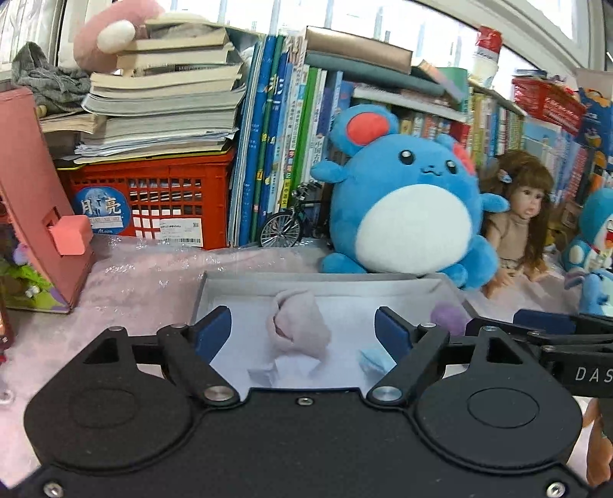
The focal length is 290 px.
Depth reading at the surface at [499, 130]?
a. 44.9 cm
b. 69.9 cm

a.

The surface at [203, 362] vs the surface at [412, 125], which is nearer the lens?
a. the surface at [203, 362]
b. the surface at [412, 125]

a.

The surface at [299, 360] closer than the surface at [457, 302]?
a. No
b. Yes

b.

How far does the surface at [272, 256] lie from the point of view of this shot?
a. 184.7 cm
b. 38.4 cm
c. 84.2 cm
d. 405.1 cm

b.

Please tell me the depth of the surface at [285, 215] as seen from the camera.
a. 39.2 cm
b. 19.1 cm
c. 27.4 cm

a.

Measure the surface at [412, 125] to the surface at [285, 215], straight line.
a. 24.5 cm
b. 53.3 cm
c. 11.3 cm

a.

